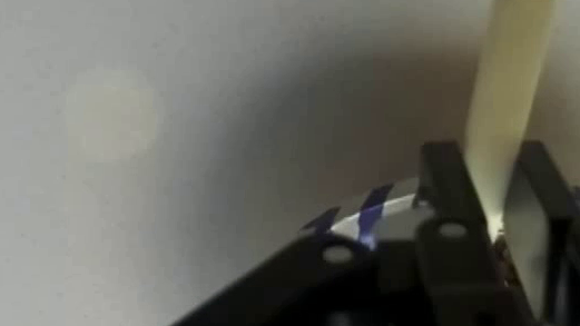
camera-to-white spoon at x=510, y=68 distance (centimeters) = 15
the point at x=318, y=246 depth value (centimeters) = 12
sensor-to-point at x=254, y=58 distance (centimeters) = 24
